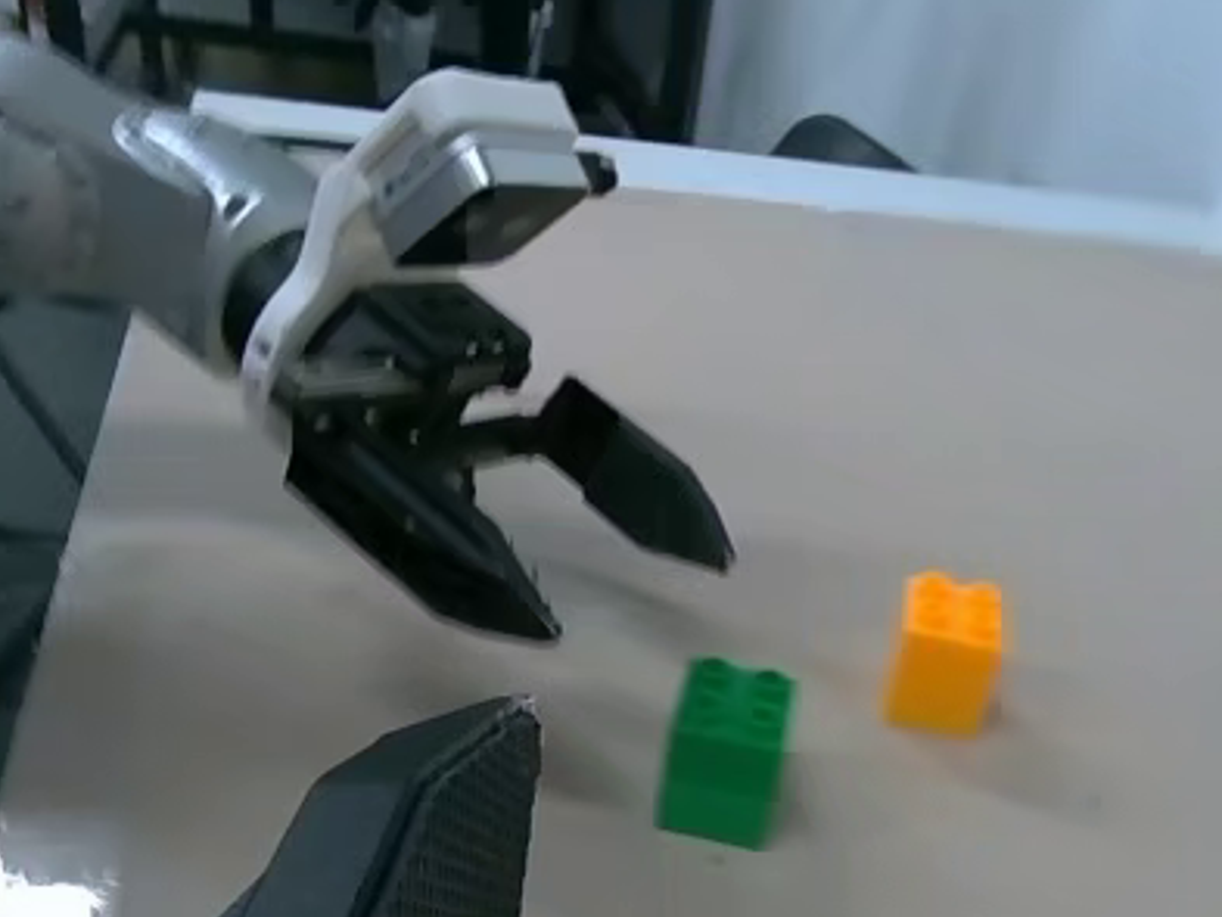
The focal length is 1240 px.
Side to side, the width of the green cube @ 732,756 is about 30 mm.
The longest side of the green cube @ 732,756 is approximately 46 mm.
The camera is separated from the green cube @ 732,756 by 315 mm.
